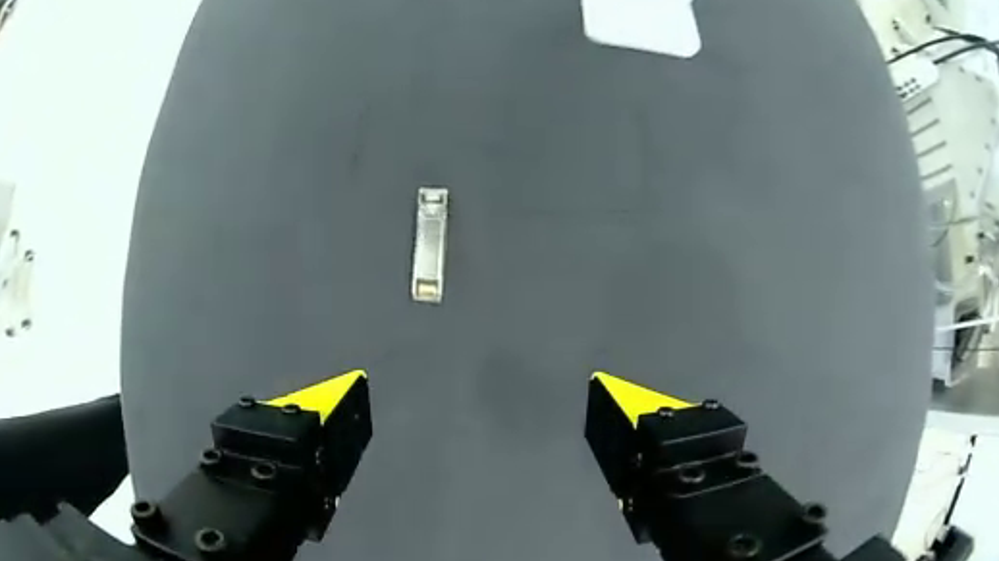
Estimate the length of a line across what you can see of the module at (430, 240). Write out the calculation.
True size: about 5.8 cm
Edge pixels: (426, 301), (434, 188)
Size in pixels = sqrt((434 - 426)^2 + (301 - 188)^2) = 113 px
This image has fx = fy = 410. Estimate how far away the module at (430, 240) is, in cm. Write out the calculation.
Distance from the camera = focal length * true size / size in pixels = 410 * 5.8 / 113 = 21.0 cm
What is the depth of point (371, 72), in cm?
23.3
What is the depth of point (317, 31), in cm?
24.2
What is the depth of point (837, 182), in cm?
21.8
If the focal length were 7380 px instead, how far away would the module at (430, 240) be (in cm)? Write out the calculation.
Distance from the camera = focal length * true size / size in pixels = 7380 * 5.8 / 113 = 378.8 cm
